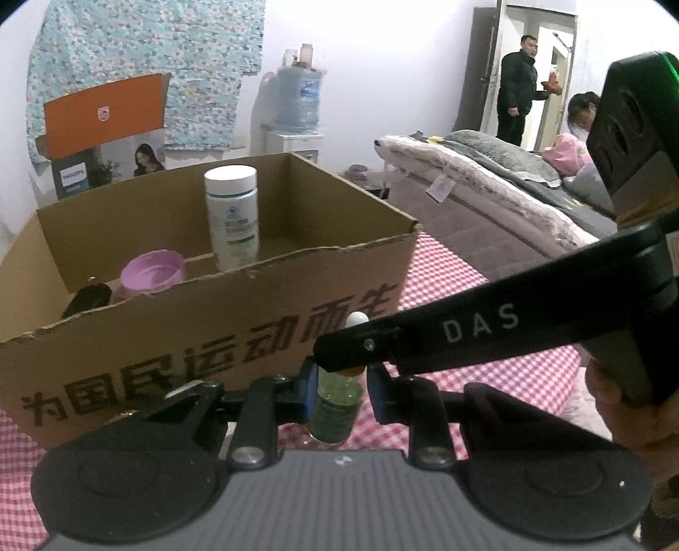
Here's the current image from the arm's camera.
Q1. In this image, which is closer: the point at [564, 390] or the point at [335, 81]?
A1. point at [564, 390]

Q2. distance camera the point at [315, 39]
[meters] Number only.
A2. 1.48

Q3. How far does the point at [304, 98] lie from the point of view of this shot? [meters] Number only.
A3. 1.49

